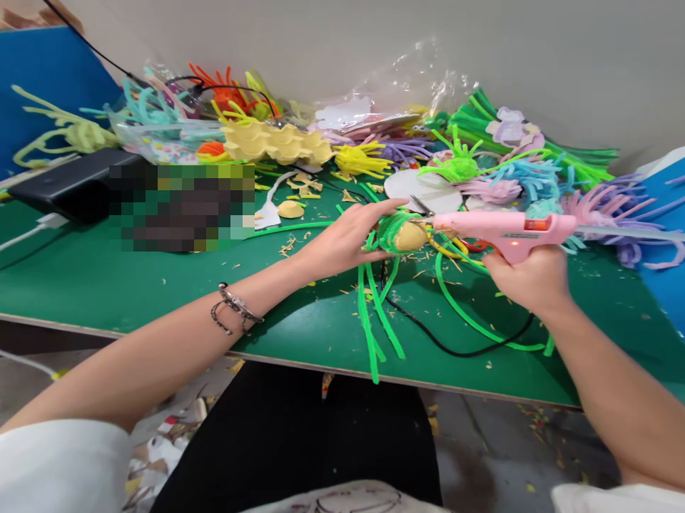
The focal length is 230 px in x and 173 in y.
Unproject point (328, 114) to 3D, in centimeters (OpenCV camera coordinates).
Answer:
(-2.6, -35.8, 44.3)

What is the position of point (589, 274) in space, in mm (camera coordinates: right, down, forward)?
(375, 36, 327)

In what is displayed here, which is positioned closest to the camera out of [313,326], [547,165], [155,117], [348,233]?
[348,233]

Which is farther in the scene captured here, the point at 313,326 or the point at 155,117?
the point at 155,117

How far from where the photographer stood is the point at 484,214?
186 millimetres

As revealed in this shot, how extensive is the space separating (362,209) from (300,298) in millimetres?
144

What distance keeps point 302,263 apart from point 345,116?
0.412 metres

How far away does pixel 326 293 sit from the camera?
0.878 ft

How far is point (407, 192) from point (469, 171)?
0.374 ft

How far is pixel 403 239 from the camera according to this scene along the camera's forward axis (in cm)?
22.5

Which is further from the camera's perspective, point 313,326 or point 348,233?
point 313,326

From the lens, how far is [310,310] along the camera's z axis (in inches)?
10.02

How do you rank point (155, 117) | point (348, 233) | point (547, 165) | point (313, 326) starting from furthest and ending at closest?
1. point (155, 117)
2. point (547, 165)
3. point (313, 326)
4. point (348, 233)

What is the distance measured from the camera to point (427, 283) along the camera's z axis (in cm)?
28.9

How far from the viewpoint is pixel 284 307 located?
0.255 metres

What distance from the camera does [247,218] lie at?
1.391ft

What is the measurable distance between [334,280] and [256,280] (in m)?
0.091

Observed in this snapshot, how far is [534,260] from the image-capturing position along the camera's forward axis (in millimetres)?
194

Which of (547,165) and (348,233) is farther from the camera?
(547,165)

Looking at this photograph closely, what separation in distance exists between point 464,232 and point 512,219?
0.122 feet

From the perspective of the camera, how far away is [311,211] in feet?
1.156

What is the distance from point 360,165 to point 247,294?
33.2 cm

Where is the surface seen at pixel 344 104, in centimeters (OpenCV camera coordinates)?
(0.5, -38.0, 43.7)
